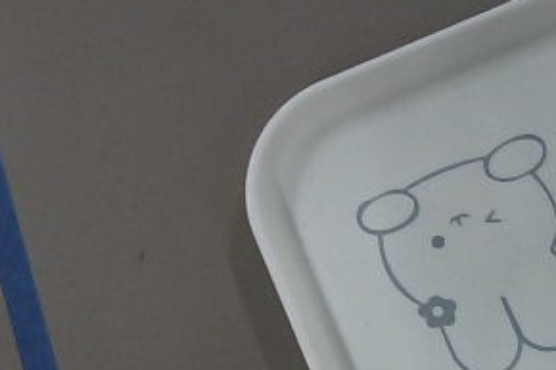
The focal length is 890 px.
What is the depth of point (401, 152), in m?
0.267
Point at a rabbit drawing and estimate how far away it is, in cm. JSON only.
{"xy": [474, 255], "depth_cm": 26.2}
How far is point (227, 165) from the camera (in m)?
0.271
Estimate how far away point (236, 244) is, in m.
0.267
